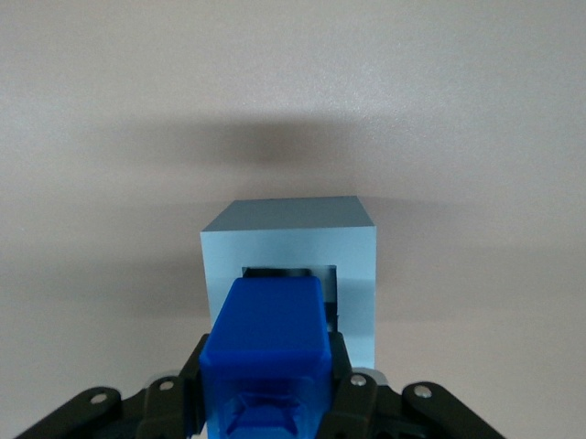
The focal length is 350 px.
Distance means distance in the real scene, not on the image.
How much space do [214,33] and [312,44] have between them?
0.065 m

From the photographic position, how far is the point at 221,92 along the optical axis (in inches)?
9.38

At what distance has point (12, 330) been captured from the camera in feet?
0.959

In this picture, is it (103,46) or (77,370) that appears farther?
(77,370)

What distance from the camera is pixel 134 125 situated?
0.247 m

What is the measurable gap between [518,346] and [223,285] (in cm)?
23.6

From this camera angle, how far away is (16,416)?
313 mm

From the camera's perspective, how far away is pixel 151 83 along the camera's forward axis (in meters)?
0.239

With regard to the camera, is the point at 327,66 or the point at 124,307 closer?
the point at 327,66

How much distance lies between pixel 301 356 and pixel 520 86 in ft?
0.735

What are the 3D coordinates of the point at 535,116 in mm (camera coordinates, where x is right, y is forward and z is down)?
(158, 232, -69)

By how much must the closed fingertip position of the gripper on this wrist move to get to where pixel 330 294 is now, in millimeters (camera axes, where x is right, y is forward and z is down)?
(28, 35, -13)

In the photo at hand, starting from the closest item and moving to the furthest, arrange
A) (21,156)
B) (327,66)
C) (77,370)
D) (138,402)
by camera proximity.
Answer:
(138,402) → (327,66) → (21,156) → (77,370)

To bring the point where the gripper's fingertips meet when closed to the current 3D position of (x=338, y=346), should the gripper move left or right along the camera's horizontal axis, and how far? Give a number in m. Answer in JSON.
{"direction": "right", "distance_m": 0.025}

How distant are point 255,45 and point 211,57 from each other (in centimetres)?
3.1

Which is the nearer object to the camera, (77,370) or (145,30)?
(145,30)

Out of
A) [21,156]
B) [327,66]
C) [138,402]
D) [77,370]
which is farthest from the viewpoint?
[77,370]

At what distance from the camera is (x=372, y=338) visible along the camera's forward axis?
0.190 meters

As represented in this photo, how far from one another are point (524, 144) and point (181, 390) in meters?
0.251

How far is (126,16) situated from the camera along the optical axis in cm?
22.9

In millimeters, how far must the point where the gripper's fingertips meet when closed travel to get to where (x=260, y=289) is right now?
26

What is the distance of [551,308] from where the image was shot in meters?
0.263

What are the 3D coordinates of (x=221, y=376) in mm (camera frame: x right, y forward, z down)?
(-26, 118, 53)

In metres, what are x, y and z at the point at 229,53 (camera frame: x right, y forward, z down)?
(-0.045, 0.232, -0.110)

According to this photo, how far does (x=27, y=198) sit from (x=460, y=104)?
1.047 feet

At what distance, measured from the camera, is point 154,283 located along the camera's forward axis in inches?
10.84

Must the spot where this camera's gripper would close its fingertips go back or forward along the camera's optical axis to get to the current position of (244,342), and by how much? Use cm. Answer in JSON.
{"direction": "back", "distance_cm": 2.8}
